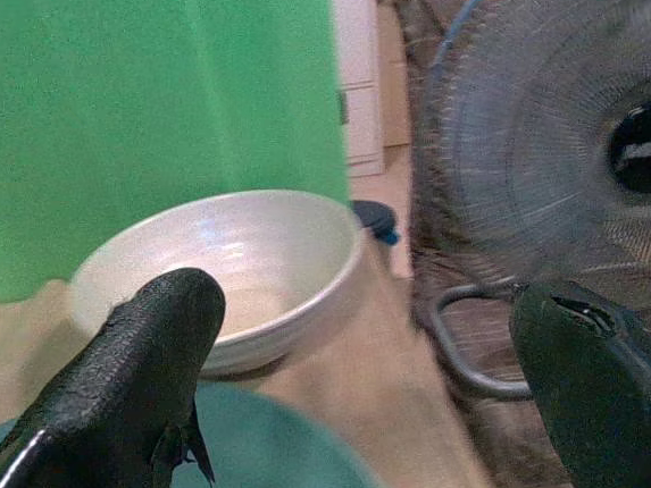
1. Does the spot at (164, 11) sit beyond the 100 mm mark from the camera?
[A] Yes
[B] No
[A]
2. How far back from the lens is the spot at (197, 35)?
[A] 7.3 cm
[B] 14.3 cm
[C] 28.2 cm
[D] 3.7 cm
[C]
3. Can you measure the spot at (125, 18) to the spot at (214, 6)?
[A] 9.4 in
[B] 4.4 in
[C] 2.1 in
[C]
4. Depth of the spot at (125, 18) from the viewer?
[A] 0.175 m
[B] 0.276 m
[B]
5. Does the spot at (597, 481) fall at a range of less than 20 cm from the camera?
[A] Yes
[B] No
[A]
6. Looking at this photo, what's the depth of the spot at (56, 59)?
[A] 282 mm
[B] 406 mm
[A]
